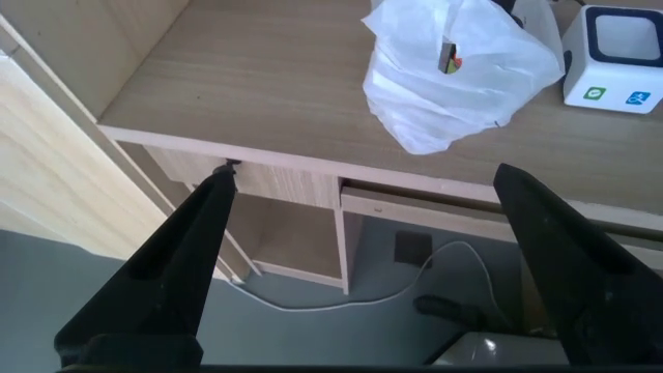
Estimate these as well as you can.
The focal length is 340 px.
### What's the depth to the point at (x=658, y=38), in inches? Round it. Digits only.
15

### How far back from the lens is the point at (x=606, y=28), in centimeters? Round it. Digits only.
40

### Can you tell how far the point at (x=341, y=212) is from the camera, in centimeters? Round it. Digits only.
56

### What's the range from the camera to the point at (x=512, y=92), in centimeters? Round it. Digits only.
34

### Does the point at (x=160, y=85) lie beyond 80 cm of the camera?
No.

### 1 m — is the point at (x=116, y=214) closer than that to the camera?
Yes.

